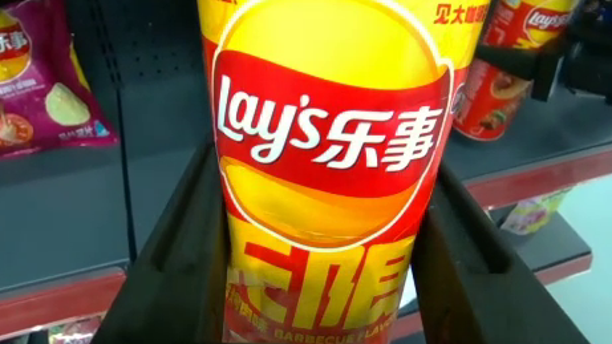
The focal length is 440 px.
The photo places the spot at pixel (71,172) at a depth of 48 centimeters.
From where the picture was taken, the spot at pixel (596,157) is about 57 centimeters away.
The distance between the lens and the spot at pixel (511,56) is 44 centimeters.
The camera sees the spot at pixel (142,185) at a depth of 47 centimeters.
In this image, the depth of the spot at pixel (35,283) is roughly 38 centimeters.
